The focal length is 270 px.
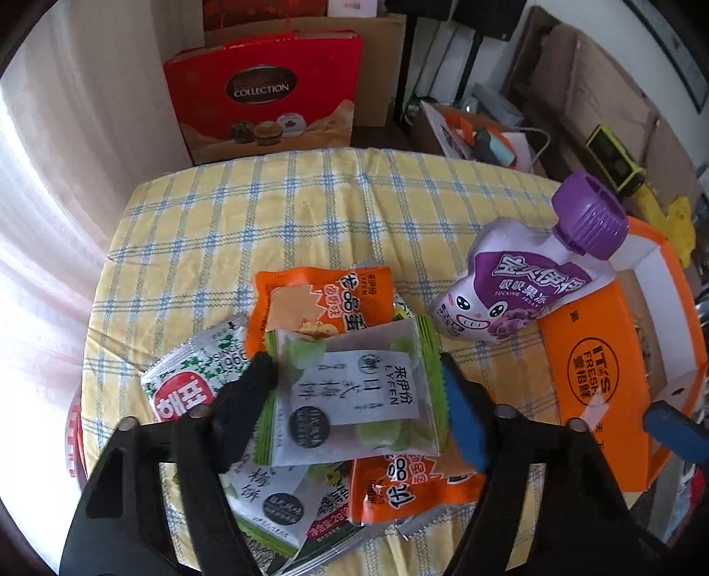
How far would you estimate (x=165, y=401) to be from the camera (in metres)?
0.111

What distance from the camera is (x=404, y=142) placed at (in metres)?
0.535

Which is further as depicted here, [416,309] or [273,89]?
[273,89]

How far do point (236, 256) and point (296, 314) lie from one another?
6.7cm

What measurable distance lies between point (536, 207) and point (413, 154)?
13.8 centimetres

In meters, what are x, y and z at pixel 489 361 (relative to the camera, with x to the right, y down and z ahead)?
(0.085, 0.047, 0.151)

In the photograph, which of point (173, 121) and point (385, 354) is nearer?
point (385, 354)

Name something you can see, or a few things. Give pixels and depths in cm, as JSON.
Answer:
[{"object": "checked tablecloth", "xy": [311, 208], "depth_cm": 18.9}, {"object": "green-edged plum packet", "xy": [354, 398], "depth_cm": 10.0}]

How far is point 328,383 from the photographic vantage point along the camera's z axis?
10.3 centimetres

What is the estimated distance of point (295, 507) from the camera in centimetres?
8.5

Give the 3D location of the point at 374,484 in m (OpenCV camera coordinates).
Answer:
(0.010, 0.090, 0.100)

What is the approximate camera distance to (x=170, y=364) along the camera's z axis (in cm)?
12.5

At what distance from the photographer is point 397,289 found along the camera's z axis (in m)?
0.166

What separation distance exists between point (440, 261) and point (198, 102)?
1.499ft

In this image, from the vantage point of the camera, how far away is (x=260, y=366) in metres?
0.098

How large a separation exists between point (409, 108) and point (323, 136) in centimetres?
39.8

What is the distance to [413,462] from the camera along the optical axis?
102 mm

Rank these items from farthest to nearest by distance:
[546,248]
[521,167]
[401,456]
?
[521,167] > [401,456] > [546,248]
